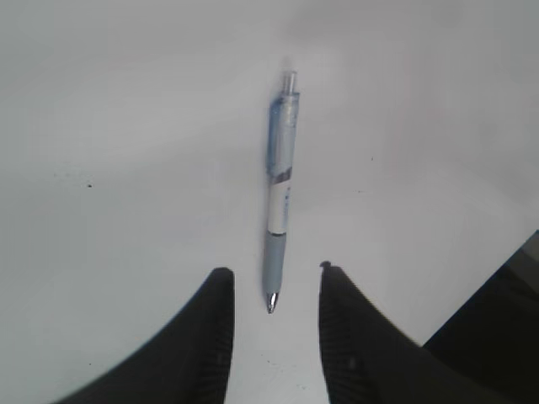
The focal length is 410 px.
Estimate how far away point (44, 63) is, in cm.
21.6
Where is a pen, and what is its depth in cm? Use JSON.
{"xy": [283, 109], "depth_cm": 23.0}
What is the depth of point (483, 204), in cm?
27.3
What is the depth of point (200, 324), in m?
0.087
